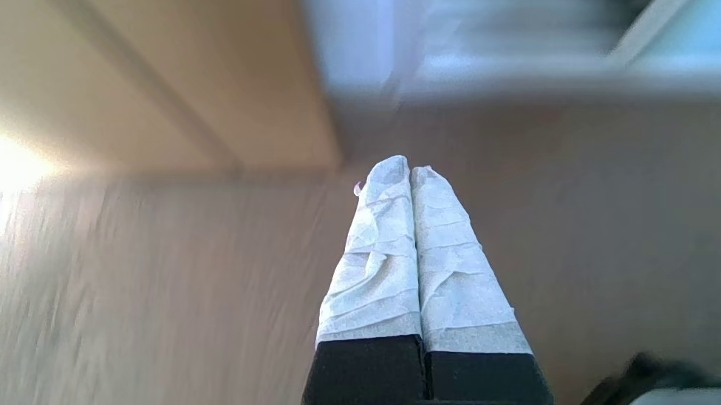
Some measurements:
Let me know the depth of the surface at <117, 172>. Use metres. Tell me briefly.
About 0.735 m.
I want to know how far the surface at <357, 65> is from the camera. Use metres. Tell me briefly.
Maybe 0.670 m.
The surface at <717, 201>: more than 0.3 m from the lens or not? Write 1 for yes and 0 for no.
1
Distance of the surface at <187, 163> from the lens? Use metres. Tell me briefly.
I'd say 0.703 m.
